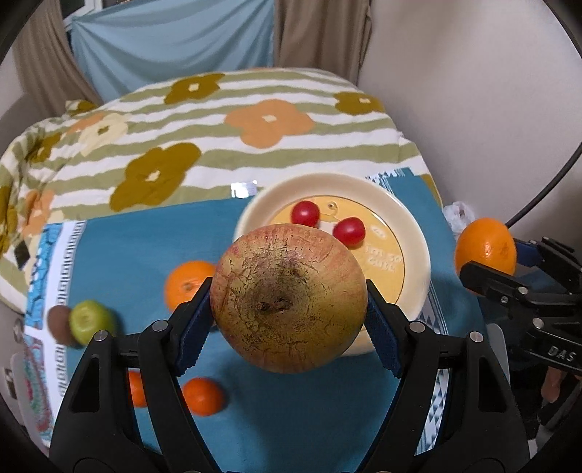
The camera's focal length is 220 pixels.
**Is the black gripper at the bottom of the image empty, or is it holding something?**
It is holding a large, round, reddish-yellow object.

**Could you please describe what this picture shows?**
The picture shows a black gripper holding a large round fruit above a blue-covered table with a plate and assorted fruit, while a second gripper holds an orange fruit on the right and a bed with a floral striped cover stands behind.

**How far off is the mandarin located at (187, 284) from whoever took this picture? I need it in metres. Answer in JSON.**
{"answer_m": 0.159}

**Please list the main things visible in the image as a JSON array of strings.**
["large round reddish-yellow fruit", "two small red fruits", "orange fruits", "green fruit", "brown rounded object", "round plate", "blue tablecloth", "bed with a floral striped cover", "curtains", "black grippers"]

**Find the distance between the large reddish-yellow apple located at (288, 298) and the camera. I need it in metres. Answer in JSON.**
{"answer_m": 0.078}

**If I'm looking through this camera, how far away is the cream plate located at (415, 233)? I need it in metres. Answer in JSON.**
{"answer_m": 0.222}

